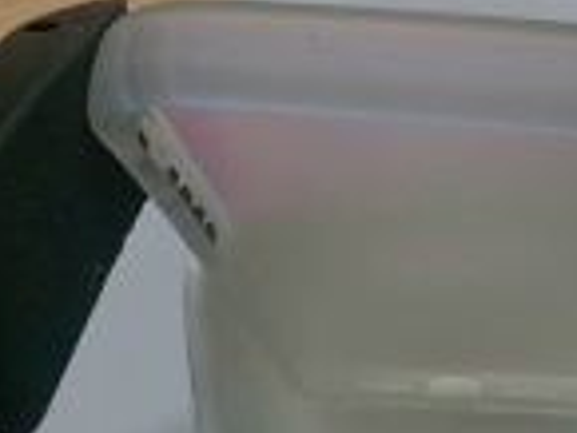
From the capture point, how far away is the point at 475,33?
75 millimetres

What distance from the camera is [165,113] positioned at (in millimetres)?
88

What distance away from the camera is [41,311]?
3.47 inches

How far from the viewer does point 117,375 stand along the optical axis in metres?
0.233

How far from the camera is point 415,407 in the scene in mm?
211

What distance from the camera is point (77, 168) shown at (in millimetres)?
92

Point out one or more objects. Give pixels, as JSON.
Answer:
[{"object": "frosted translucent phone case", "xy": [475, 204]}]

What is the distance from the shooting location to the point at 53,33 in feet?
0.313

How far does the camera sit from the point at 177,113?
0.088m
